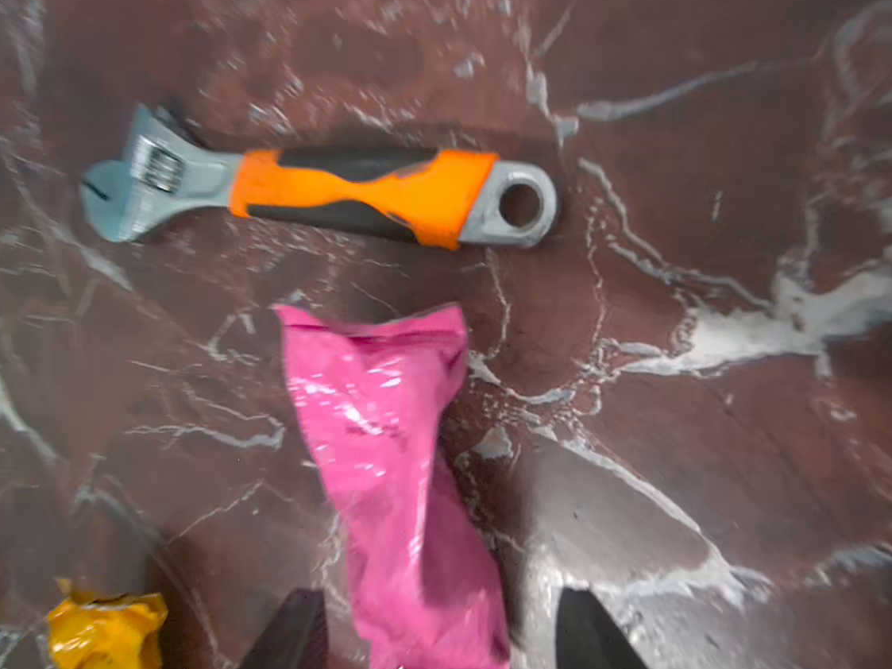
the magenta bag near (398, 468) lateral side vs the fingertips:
left
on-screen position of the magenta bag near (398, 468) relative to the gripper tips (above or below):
above
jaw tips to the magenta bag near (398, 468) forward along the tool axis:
4.8 cm
